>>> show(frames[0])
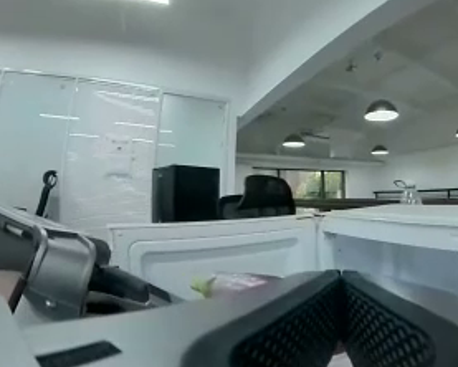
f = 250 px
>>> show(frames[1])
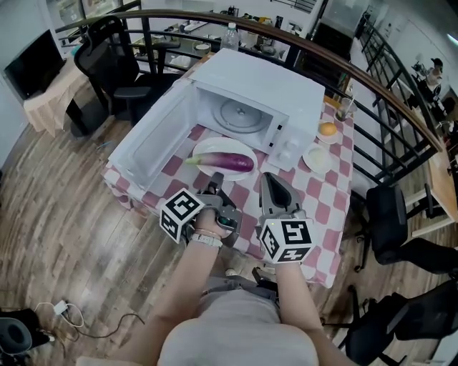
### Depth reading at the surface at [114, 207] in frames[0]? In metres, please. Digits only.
3.48

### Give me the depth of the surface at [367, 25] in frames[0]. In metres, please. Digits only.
1.24

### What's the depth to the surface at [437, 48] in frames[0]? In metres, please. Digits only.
2.54

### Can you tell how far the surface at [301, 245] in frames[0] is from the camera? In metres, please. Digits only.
0.46

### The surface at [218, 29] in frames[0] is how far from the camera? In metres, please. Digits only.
3.61

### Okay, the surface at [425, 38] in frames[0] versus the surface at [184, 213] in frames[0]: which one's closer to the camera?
surface at [184, 213] in frames[0]

